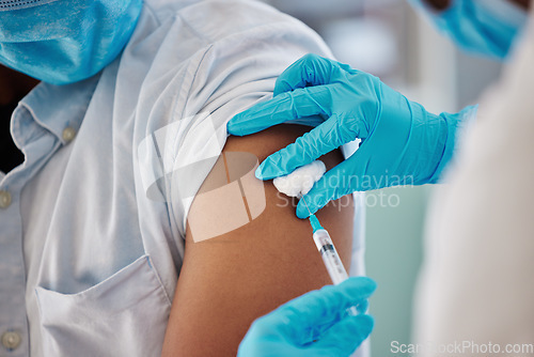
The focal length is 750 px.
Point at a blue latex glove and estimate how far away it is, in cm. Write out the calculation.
Pixel: (347, 121)
Endpoints: (234, 117), (452, 151)
Size in pixels = √((452 − 234)² + (151 − 117)²) = 221 px
Actual size ≈ 17.4 cm
Depth = focal length × actual size ÷ size in pixels = 750 × 17.4 ÷ 221 = 59.0 cm
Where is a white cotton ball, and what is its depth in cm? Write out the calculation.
Pixel: (300, 179)
Endpoints: (279, 190), (325, 167)
Size in pixels = √((325 − 279)² + (190 − 167)²) = 51 px
Actual size ≈ 3.9 cm
Depth = focal length × actual size ÷ size in pixels = 750 × 3.9 ÷ 51 = 57.4 cm
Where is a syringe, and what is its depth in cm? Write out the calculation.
Pixel: (329, 253)
Endpoints: (302, 199), (355, 315)
Size in pixels = √((355 − 302)² + (315 − 199)²) = 128 px
Actual size ≈ 8.9 cm
Depth = focal length × actual size ÷ size in pixels = 750 × 8.9 ÷ 128 = 52.1 cm
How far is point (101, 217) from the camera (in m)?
0.595
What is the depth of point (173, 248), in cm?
59.0
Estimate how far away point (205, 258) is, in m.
0.545
